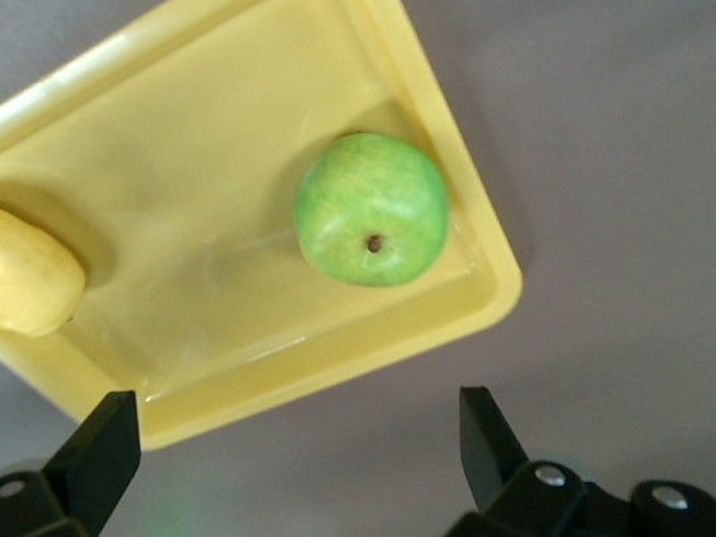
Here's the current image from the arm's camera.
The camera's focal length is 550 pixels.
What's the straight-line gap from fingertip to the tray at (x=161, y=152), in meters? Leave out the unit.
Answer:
0.198
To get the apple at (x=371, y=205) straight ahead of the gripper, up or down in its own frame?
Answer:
up
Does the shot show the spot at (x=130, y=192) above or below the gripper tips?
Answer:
above
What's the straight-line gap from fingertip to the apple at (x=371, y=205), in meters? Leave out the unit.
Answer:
0.114
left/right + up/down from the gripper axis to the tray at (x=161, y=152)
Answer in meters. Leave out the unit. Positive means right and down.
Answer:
(-0.089, -0.069)
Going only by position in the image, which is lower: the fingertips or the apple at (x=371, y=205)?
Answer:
the fingertips
